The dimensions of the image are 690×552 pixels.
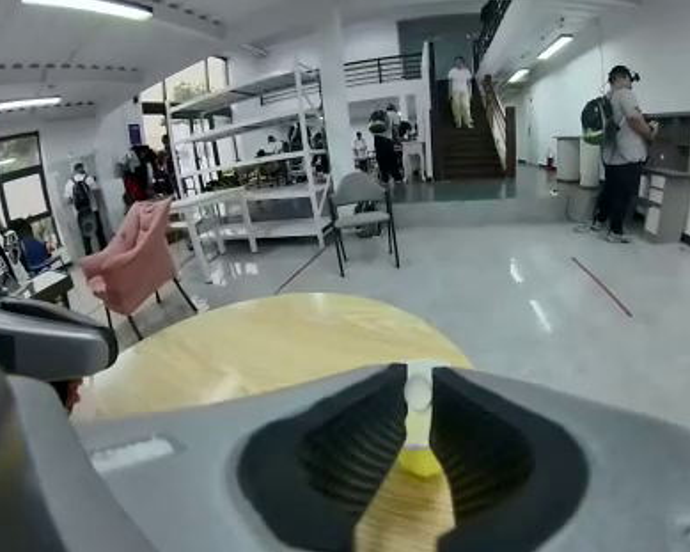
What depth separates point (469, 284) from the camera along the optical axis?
1817mm

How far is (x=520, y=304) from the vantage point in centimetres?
147.7

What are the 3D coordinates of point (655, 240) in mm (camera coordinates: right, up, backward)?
(2924, 226, -1491)

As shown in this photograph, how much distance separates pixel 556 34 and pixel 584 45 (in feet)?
2.025

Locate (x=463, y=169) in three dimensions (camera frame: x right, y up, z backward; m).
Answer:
(2.231, 2.040, -4.528)

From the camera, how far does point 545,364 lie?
3.425 feet

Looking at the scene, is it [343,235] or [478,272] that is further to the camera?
[343,235]

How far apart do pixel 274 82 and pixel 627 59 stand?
4.442 metres

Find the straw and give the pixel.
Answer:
(414,405)

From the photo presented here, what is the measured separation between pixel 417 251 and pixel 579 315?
5.159 ft

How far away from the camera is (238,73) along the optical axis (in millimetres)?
7117

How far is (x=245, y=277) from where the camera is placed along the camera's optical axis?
8.827 ft

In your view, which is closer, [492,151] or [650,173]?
[650,173]

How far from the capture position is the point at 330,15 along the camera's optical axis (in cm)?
231.1

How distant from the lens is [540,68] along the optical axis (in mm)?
3796

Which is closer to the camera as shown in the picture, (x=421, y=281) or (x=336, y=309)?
(x=336, y=309)

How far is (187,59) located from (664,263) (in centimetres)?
629.5

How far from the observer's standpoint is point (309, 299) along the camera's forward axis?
0.522 m
